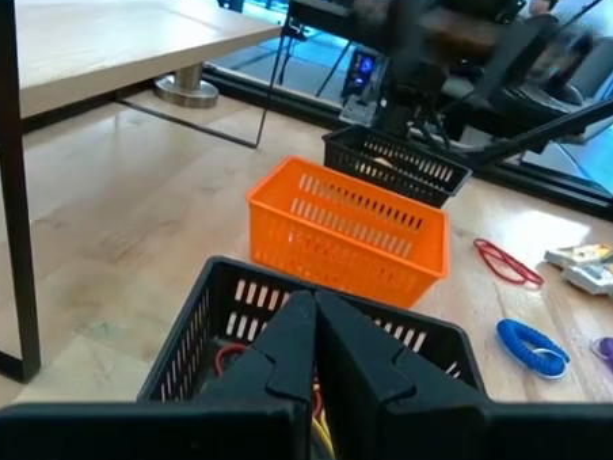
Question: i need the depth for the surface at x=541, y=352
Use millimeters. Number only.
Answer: 348

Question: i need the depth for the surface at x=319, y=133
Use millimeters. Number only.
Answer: 684

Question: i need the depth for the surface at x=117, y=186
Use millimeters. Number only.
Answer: 397

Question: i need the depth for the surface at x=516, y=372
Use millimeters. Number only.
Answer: 333

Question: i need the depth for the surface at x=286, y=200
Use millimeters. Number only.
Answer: 409

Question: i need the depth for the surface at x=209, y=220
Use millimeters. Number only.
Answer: 391

